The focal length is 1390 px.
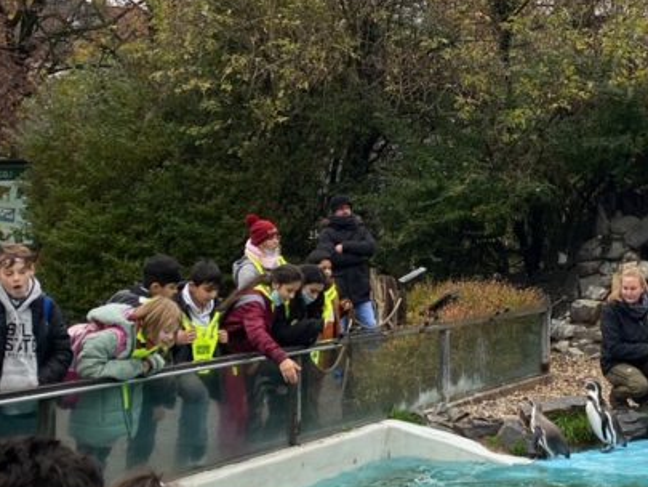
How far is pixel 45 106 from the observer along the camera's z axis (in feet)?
54.6

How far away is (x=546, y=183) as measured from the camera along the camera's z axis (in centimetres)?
1551

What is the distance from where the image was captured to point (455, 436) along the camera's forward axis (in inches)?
410

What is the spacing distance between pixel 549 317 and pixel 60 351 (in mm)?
7961

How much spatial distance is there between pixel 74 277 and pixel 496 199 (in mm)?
4701

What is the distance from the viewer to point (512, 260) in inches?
654

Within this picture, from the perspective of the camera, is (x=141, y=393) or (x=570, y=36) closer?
(x=141, y=393)

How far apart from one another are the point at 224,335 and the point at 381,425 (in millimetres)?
1804

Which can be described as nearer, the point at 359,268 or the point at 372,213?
the point at 359,268

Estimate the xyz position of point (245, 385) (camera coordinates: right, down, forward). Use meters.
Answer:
(-0.46, 0.84, 8.53)

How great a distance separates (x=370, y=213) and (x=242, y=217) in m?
1.44

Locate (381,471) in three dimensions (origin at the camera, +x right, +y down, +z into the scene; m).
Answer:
(0.41, 1.60, 9.96)

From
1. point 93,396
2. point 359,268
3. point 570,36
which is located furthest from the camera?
point 570,36

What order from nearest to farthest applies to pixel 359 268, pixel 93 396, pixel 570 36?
1. pixel 93 396
2. pixel 359 268
3. pixel 570 36

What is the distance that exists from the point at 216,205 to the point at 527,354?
13.9ft

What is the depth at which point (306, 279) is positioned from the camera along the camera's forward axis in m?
9.83

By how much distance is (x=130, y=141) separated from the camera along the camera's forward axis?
15.8 m

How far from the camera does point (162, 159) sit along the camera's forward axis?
1591 centimetres

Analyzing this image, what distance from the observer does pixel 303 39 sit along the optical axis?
51.1 ft

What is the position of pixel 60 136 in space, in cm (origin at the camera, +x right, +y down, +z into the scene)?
(-296, -122, 1630)

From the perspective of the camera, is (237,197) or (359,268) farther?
(237,197)

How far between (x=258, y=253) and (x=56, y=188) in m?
6.47

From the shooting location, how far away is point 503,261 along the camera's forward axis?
54.3ft
